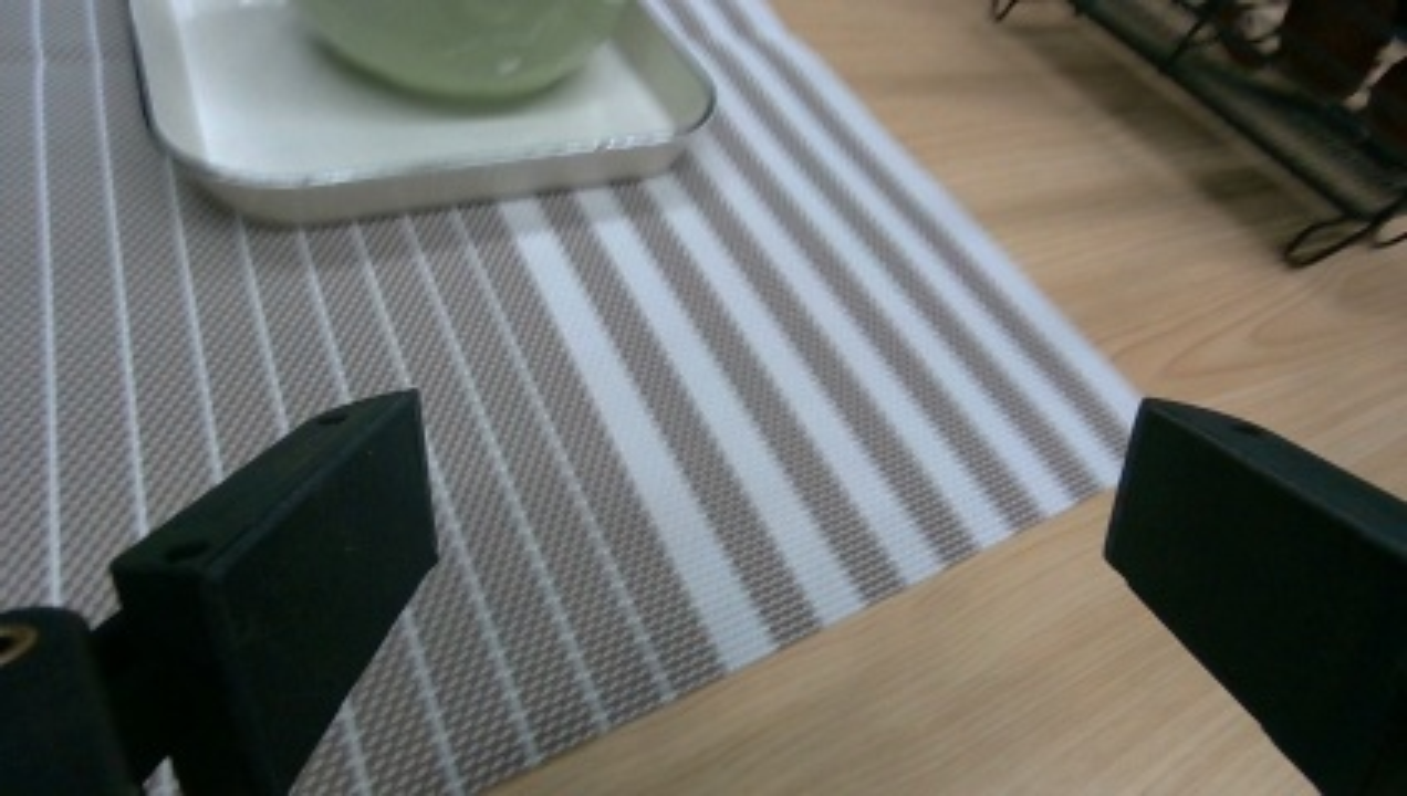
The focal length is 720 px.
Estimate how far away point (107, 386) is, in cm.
14.6
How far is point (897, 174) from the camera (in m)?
0.255
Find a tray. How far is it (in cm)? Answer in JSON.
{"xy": [313, 147], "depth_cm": 19.8}
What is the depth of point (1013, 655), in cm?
15.1
